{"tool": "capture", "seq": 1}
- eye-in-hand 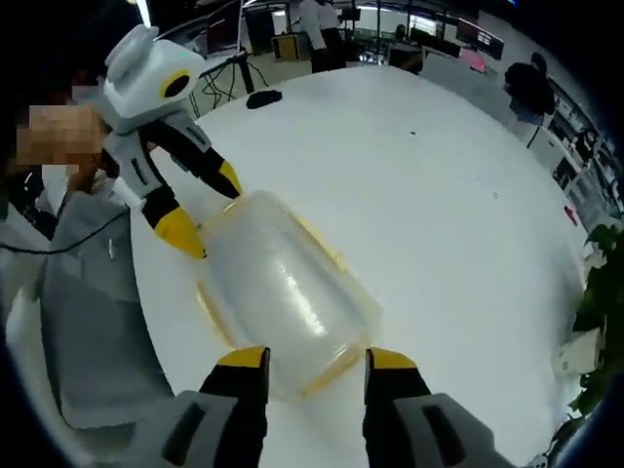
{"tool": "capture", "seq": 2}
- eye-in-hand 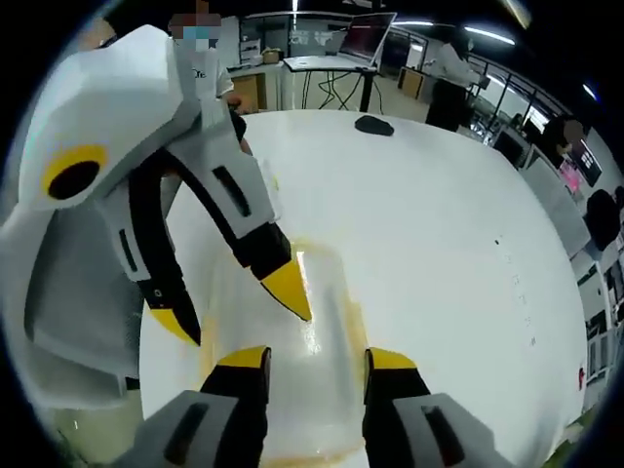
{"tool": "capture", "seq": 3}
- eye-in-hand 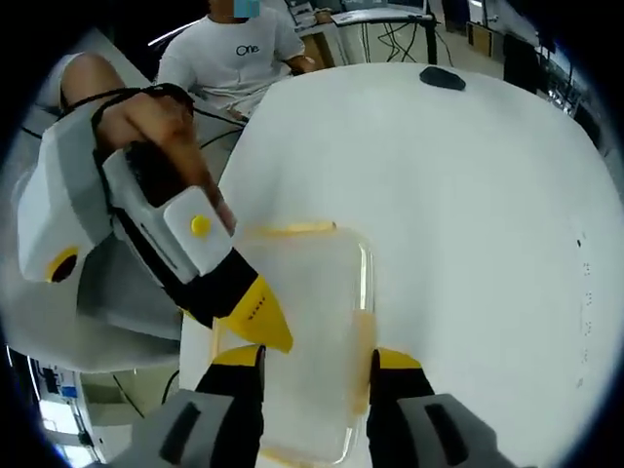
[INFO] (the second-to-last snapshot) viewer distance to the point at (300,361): 0.186 m
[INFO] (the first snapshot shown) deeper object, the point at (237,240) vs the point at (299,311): the point at (237,240)
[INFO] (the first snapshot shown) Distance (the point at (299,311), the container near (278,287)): 0.036 m
